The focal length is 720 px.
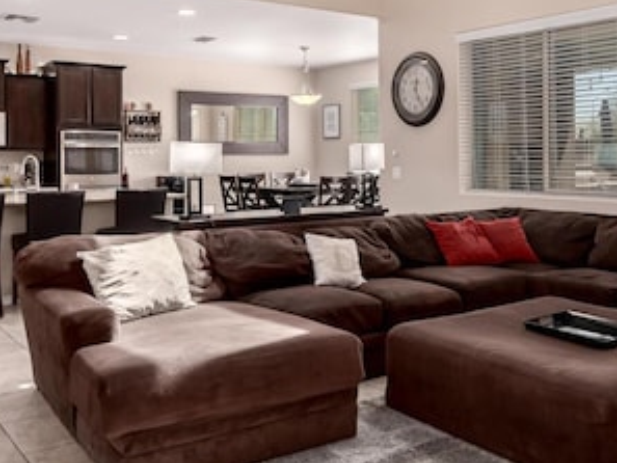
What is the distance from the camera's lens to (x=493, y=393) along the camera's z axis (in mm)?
2921

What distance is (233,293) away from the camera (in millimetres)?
4087

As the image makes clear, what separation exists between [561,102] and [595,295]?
196cm

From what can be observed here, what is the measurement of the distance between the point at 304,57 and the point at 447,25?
377 centimetres

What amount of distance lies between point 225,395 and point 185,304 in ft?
3.17

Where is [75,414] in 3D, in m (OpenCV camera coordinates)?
(-0.98, 0.76, 3.17)

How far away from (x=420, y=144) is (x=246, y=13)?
211cm

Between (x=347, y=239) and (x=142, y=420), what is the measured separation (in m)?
2.14

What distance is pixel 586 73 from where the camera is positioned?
5395mm

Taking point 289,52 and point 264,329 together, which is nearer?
point 264,329

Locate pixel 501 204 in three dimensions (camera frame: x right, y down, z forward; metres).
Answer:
(1.65, -0.24, 6.12)

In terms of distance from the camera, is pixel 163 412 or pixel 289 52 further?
pixel 289 52

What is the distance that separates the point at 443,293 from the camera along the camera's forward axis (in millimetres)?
4236

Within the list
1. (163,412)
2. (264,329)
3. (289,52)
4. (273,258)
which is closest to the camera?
(163,412)

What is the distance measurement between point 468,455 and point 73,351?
1632 millimetres

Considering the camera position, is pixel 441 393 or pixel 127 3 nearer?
pixel 441 393

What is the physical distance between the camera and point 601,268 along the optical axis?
475cm

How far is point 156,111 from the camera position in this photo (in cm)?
975

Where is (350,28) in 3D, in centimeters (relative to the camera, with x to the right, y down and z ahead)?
(45, -222, 764)

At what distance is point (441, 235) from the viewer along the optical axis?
504 centimetres

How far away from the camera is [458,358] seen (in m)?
3.09

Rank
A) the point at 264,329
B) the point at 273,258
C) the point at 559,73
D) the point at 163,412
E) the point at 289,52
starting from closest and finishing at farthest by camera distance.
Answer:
the point at 163,412 < the point at 264,329 < the point at 273,258 < the point at 559,73 < the point at 289,52

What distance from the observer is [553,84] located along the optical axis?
563cm
